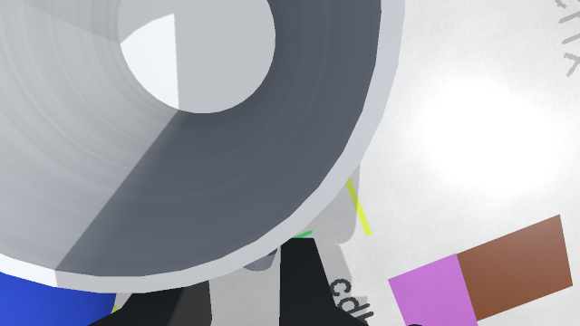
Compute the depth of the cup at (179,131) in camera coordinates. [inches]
4.1 in
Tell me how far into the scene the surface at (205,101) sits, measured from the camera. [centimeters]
11.8 cm
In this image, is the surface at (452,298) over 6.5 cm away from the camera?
yes
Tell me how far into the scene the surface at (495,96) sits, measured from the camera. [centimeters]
12.8 cm
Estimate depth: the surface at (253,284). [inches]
5.8 in
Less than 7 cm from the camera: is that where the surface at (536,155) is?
no
